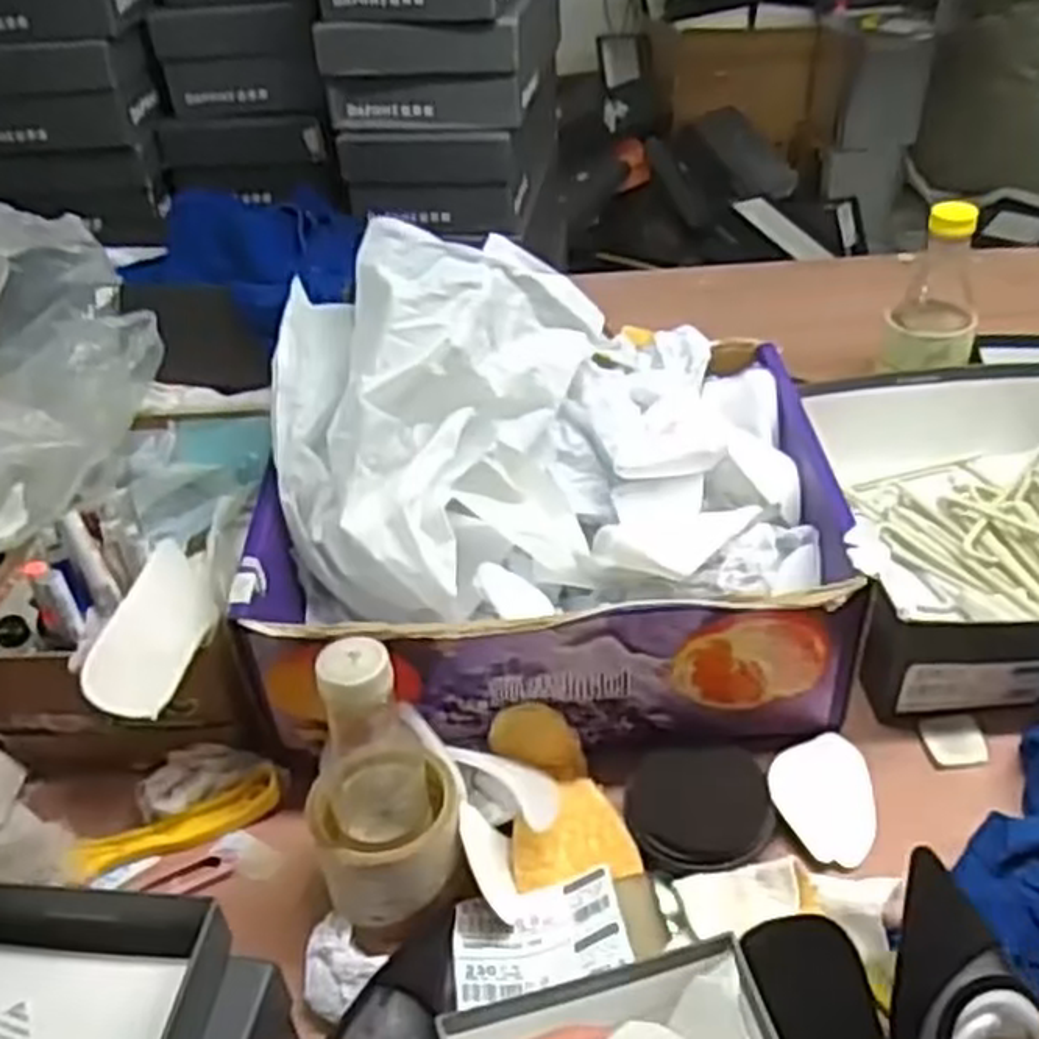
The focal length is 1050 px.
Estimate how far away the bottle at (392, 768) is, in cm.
60.9
